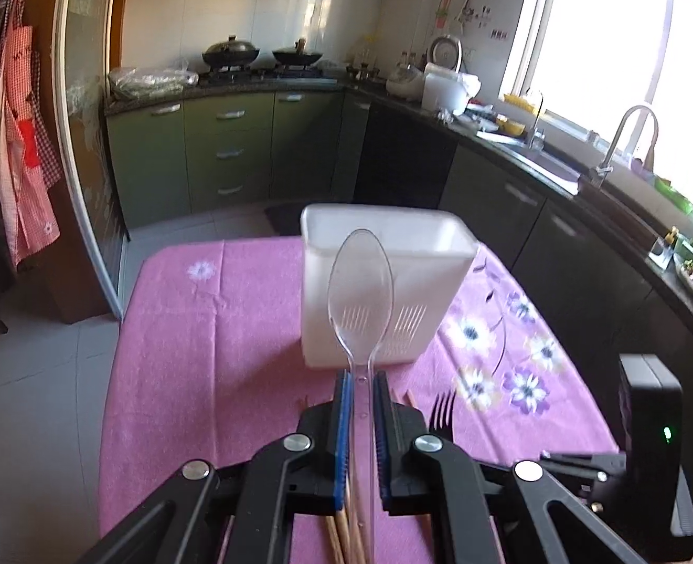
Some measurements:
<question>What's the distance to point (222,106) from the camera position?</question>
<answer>137cm.</answer>
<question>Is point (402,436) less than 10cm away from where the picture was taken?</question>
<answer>yes</answer>
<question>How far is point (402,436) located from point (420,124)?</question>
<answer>132cm or so.</answer>
